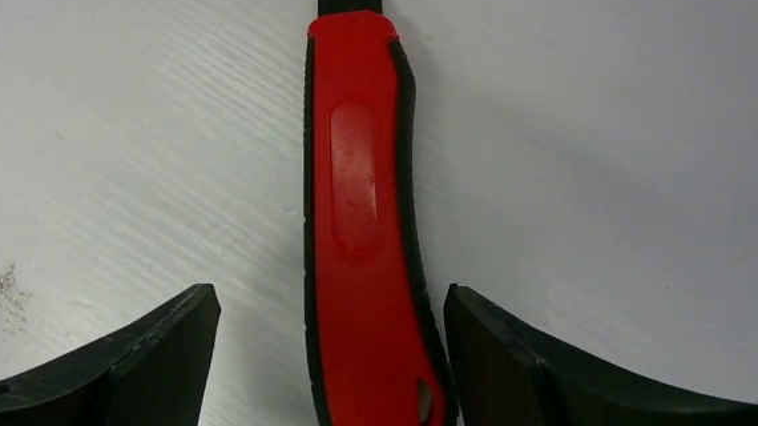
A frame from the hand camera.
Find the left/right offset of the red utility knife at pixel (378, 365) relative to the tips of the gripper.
0.014 metres to the right
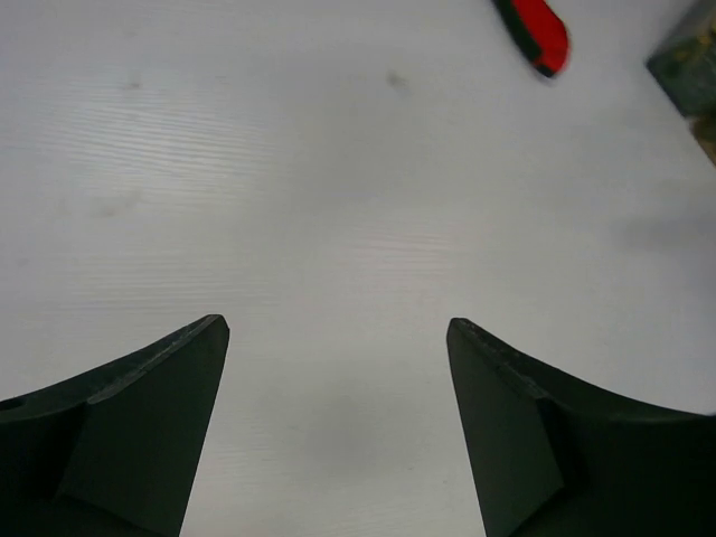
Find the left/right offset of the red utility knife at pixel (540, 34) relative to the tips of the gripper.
0.158 metres to the right
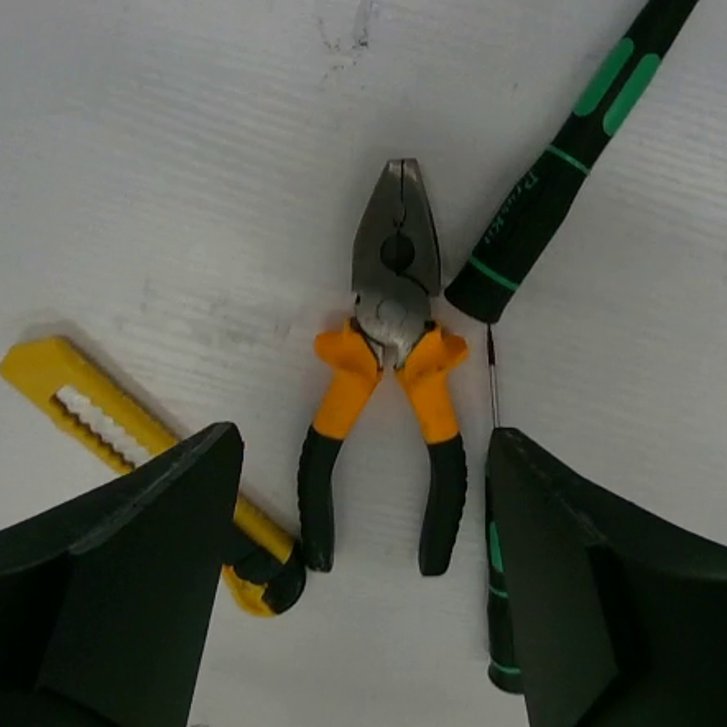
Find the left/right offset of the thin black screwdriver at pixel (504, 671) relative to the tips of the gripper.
0.050 metres to the right
